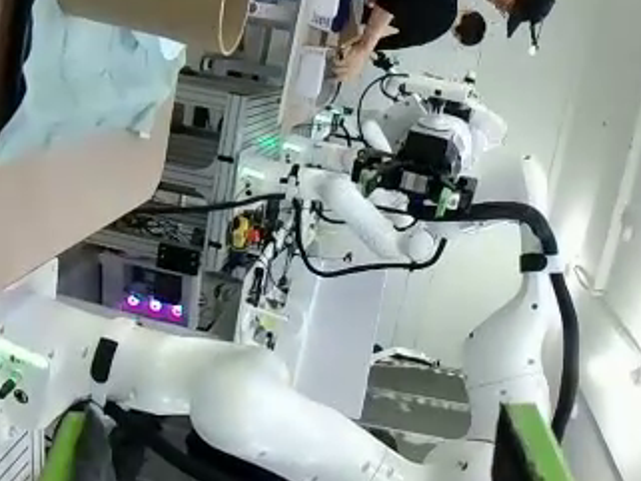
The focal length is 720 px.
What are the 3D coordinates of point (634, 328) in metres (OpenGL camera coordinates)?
(1.781, -0.515, -3.854)

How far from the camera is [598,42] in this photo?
4808 millimetres

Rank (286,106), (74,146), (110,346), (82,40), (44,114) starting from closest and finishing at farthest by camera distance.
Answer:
(44,114) → (82,40) → (74,146) → (110,346) → (286,106)

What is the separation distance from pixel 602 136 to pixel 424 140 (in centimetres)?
426.4

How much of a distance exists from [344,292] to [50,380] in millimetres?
1859

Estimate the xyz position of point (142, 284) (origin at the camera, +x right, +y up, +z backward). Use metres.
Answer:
(-0.860, -0.215, -3.435)

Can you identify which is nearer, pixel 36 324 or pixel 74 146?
pixel 74 146

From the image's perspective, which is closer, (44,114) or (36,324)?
(44,114)

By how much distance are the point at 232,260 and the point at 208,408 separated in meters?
1.737

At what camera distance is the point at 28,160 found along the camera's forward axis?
0.632 metres

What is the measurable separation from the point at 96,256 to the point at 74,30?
8.950 feet

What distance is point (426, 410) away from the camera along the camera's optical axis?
4918 millimetres

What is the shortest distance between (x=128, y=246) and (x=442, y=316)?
120.15 inches

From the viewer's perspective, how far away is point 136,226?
2.721 meters

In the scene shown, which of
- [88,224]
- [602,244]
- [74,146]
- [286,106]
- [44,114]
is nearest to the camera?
[44,114]

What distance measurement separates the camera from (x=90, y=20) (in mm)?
611

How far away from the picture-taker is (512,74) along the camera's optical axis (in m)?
5.014

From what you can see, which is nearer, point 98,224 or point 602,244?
point 98,224

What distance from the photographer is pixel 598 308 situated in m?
4.443

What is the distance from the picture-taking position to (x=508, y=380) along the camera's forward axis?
1.019 metres

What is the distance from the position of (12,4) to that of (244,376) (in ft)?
1.706

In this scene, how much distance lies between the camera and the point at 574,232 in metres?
4.992

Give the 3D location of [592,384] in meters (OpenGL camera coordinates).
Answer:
(1.699, -0.919, -4.290)
